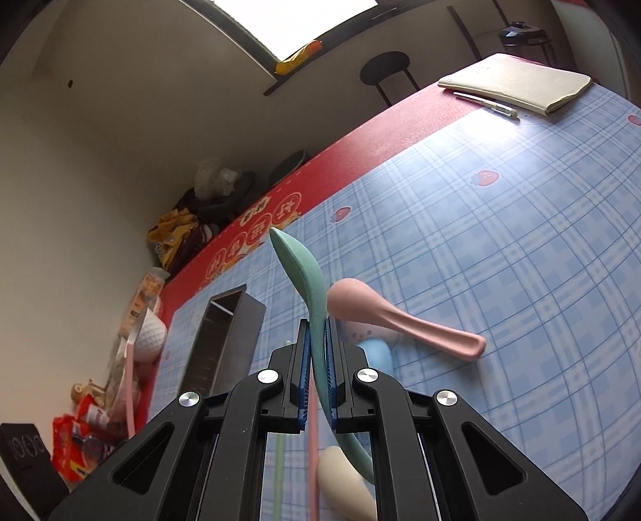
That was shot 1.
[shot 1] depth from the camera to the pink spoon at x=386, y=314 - 177mm
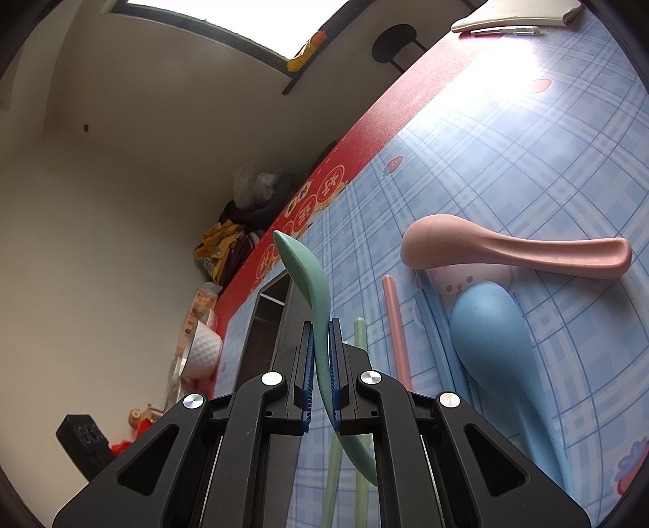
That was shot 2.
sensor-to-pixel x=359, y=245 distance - 238mm
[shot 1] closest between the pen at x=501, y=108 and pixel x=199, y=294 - The pen at x=501, y=108
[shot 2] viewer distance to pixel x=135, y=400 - 581mm
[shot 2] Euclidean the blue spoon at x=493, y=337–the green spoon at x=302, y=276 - 91mm
